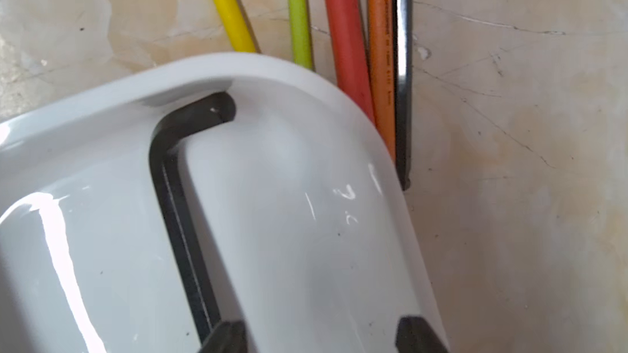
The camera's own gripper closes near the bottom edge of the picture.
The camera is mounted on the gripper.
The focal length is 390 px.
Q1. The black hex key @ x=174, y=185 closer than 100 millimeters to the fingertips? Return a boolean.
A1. True

